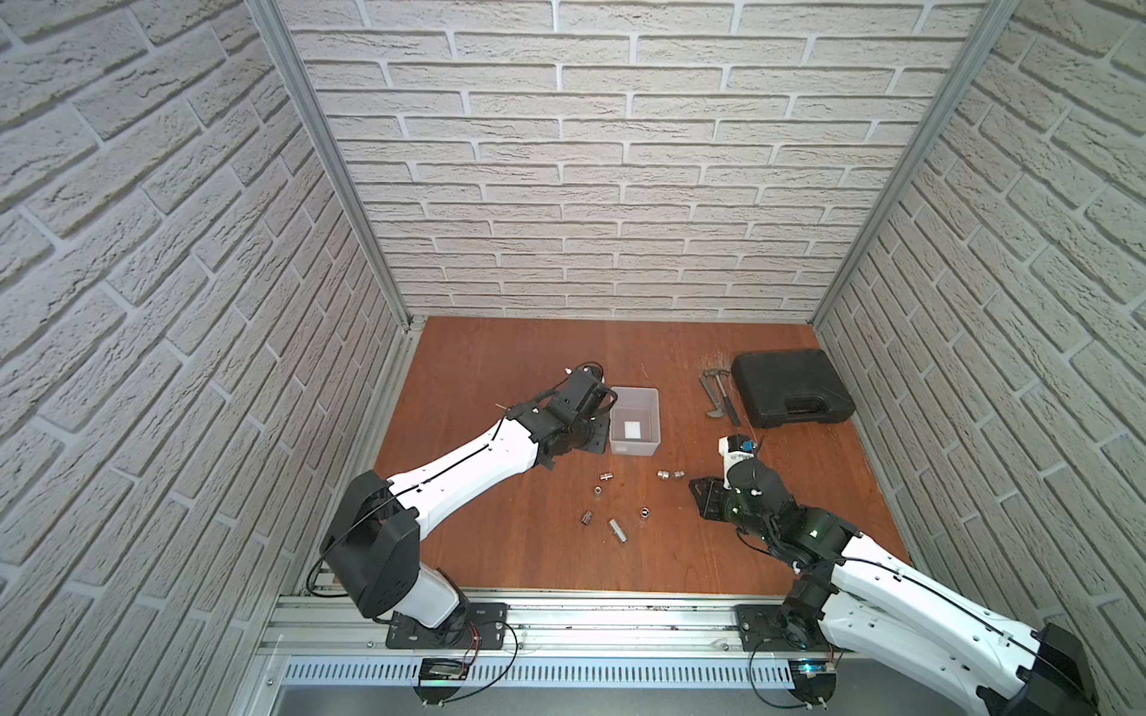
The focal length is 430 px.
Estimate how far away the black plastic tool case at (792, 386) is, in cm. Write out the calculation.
Opposite edges: (740, 390), (843, 382)
True size: about 24.8 cm
Size in the image = sqrt((843 - 740)^2 + (390 - 382)^2) = 103 px
Distance from the camera = focal length * true size / size in the image = 430 * 24.8 / 103 = 103.5 cm
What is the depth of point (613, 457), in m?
0.965
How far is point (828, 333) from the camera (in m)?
1.223
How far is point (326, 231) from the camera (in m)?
0.903
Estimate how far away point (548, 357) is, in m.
1.156
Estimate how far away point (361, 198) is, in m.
0.976
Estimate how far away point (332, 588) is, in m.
0.819
